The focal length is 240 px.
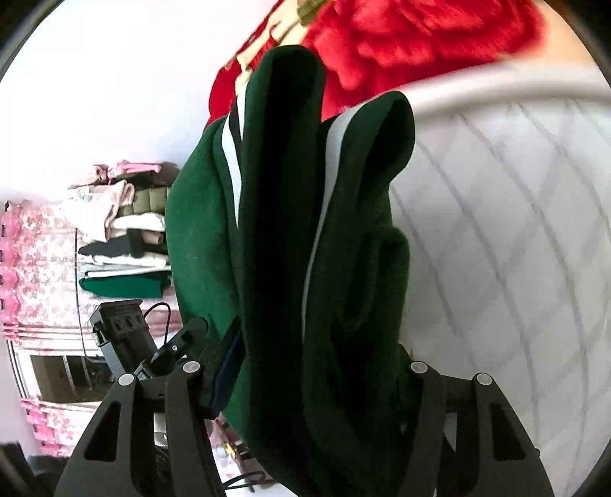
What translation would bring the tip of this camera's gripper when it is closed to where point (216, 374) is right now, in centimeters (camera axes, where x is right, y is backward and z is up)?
(-3.3, 5.4, -0.6)

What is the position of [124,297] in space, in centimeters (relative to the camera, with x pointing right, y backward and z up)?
(-161.4, -164.7, -33.4)

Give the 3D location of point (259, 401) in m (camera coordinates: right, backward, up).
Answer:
(-0.016, -0.073, -0.051)

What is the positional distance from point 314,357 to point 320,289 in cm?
2.2

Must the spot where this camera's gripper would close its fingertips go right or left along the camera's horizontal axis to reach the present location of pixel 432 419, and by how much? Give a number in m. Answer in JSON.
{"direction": "right", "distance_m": 0.035}

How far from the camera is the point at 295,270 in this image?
0.250 ft

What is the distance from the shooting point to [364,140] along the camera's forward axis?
0.062 meters

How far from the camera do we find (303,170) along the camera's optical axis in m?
0.071

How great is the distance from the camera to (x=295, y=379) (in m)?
0.078

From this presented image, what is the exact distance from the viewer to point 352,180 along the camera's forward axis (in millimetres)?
65

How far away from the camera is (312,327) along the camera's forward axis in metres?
0.070

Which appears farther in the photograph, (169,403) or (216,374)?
(216,374)

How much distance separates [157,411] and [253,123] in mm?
108

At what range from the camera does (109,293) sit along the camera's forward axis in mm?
1582

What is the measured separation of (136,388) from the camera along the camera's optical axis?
0.200ft

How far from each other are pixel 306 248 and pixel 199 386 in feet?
0.209

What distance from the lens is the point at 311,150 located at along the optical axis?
0.231 feet

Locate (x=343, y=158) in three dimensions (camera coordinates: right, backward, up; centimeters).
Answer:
(1.2, -6.4, 3.0)

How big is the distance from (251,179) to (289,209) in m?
0.016

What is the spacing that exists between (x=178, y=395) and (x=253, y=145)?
0.084 metres

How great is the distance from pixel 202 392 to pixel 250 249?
2.12 inches

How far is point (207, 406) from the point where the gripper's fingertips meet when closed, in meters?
0.075
